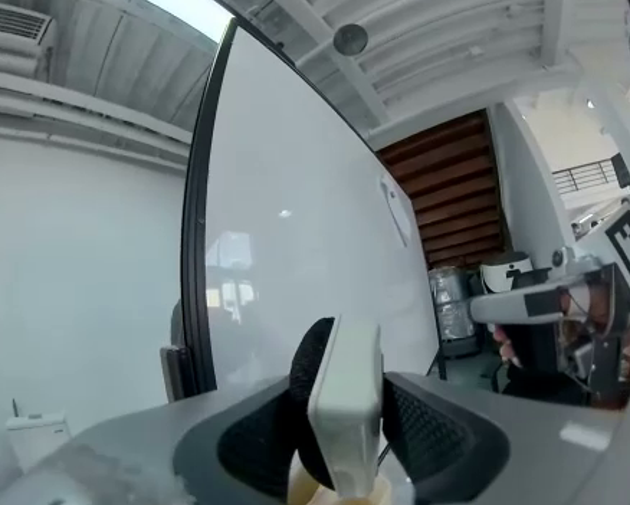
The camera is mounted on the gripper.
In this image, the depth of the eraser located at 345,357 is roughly 9.1 centimeters.
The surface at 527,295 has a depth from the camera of 12.7 centimeters.
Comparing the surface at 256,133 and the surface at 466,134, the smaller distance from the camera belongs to the surface at 256,133.
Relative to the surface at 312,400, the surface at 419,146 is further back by 190.9 centimeters.
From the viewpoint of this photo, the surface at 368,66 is 136.9 centimeters away.
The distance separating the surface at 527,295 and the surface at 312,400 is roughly 18.2 centimeters.
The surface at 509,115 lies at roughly 127.6 centimeters from the camera.
